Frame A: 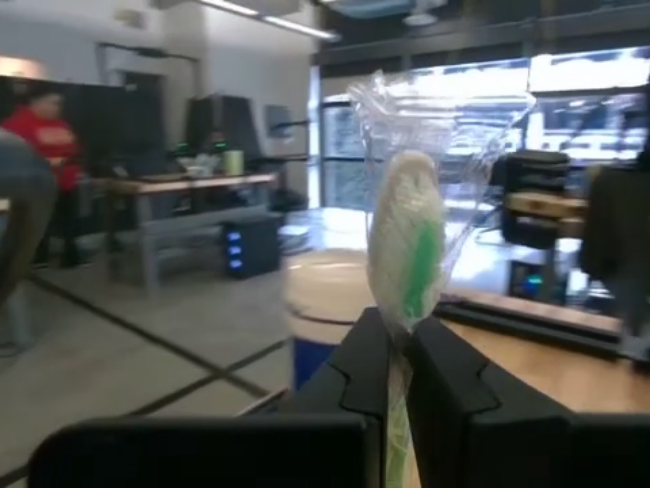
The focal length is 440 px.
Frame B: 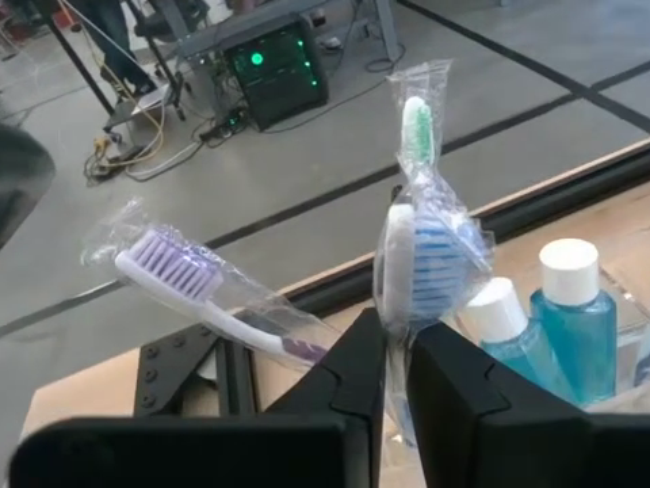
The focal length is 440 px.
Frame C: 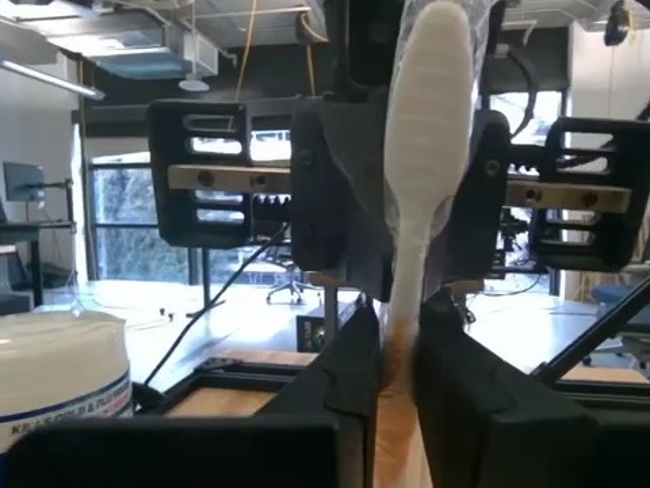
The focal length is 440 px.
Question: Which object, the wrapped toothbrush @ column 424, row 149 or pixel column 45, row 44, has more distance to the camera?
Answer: pixel column 45, row 44

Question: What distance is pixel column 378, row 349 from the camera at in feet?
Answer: approx. 0.3 ft

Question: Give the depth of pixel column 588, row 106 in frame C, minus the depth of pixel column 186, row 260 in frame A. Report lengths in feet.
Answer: -2.3 ft

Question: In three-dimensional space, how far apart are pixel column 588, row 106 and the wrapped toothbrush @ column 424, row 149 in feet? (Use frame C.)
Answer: approx. 15.0 ft

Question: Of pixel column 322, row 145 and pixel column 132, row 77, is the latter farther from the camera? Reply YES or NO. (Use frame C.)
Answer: YES

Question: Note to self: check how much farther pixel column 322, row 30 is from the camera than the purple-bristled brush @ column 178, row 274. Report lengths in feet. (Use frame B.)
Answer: approx. 10.9 ft

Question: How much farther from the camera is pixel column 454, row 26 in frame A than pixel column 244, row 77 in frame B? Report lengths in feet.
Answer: 5.9 ft

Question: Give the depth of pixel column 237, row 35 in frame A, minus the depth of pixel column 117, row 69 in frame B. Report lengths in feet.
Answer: 4.6 ft

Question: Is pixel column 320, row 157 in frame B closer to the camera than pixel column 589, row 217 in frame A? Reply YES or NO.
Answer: NO

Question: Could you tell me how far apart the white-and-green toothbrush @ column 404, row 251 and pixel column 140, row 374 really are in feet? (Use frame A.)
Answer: approx. 8.6 ft

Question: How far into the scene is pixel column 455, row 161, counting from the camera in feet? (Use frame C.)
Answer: approx. 0.3 ft

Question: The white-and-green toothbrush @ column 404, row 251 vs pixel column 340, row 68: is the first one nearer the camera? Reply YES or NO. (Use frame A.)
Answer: YES

